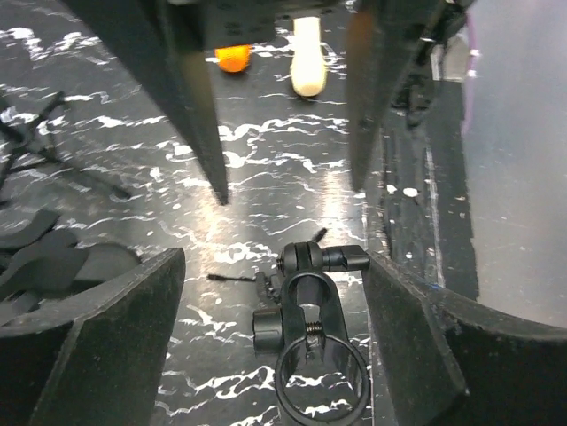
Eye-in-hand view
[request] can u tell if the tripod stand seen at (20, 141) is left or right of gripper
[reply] Left.
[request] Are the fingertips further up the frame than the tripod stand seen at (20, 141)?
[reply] No.
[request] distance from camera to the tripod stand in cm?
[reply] Roughly 37.9 centimetres.
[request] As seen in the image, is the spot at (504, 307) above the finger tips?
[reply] No.
